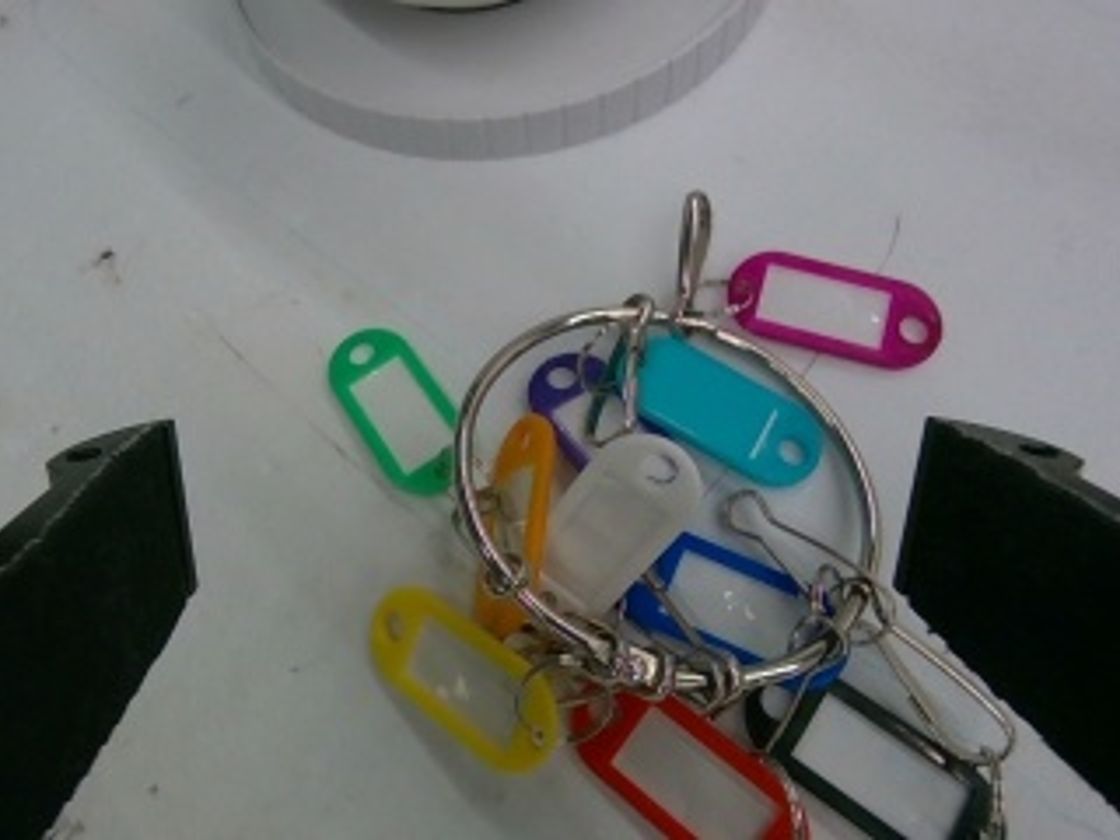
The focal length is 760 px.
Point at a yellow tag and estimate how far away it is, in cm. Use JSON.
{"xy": [449, 666], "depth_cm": 15.4}
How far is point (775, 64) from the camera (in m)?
0.207
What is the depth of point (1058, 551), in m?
0.073
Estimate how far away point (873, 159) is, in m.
0.192
